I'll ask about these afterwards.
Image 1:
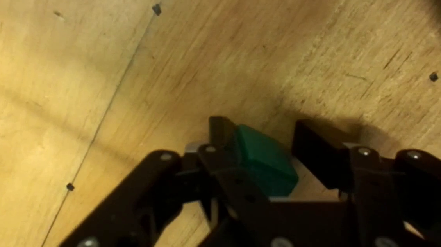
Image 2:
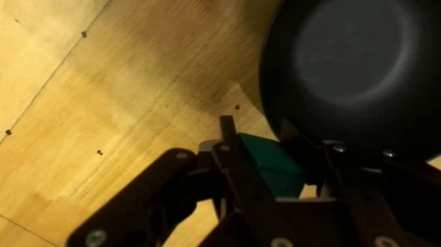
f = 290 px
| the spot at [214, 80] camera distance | 26.3 cm. |
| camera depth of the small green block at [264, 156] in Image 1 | 14.3 cm. |
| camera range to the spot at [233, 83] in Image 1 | 16.6 cm. |
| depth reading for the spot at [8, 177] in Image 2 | 29.6 cm. |
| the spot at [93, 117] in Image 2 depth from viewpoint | 27.3 cm. |
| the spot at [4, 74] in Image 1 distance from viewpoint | 17.4 cm. |
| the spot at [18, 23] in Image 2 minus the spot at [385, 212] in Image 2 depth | 16.0 cm. |
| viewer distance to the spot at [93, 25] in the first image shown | 16.2 cm. |
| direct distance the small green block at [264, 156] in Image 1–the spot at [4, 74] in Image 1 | 16.6 cm. |
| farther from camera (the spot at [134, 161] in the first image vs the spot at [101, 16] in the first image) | The spot at [134, 161] in the first image. |
